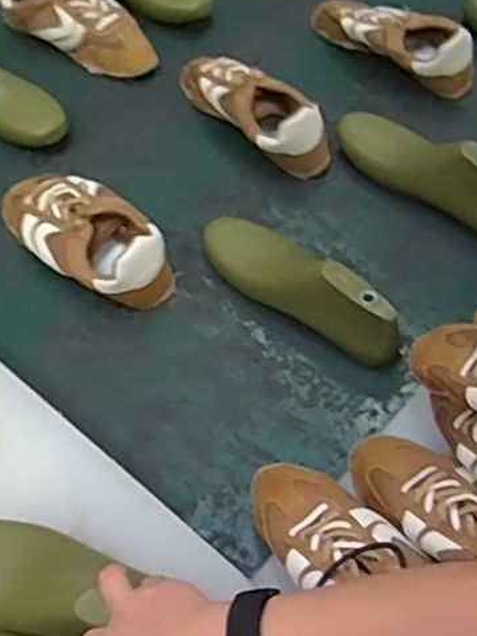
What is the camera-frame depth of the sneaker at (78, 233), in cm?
81.5
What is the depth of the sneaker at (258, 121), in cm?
90.5
